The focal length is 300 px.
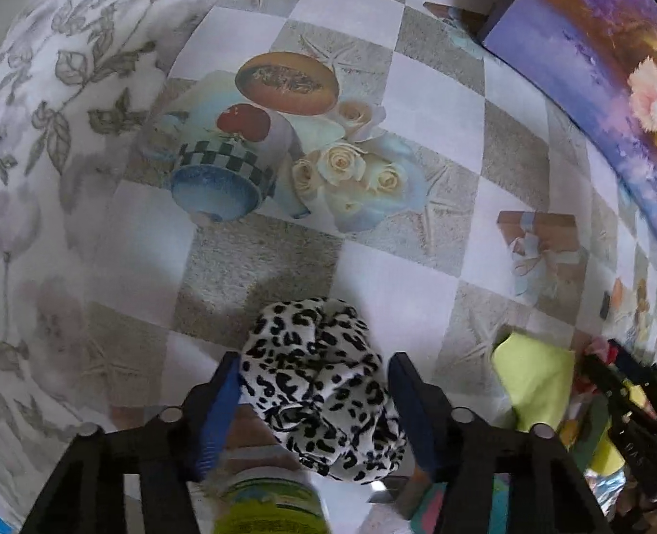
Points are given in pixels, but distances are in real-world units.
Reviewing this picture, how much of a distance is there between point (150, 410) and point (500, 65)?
0.32 meters

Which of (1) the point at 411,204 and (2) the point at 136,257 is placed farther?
(1) the point at 411,204

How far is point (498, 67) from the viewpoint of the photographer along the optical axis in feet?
0.52

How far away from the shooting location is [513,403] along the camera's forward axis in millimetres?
156

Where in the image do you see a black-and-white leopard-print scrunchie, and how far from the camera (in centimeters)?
(319, 386), 10.0 centimeters

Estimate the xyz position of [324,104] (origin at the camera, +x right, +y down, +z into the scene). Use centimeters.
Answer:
(-0.1, -8.3, 13.4)

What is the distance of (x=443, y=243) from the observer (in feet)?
0.48

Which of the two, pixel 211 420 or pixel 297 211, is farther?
pixel 297 211

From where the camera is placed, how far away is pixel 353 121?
0.448 feet

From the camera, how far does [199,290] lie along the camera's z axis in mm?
123

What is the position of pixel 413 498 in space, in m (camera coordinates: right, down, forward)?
(0.059, 0.151, 0.145)

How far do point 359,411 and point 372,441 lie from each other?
0.02 metres

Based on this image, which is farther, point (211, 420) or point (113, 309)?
point (113, 309)

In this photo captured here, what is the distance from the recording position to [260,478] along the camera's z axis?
113 millimetres

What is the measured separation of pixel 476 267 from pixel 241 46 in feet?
0.59

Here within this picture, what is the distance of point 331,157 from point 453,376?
133 mm

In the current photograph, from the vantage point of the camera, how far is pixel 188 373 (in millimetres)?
121

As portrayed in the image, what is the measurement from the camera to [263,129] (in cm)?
12.8
